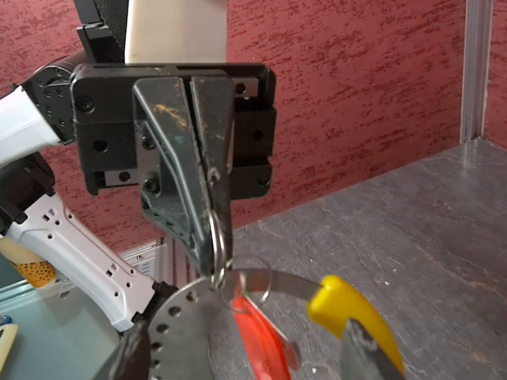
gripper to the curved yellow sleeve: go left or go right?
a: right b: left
a: right
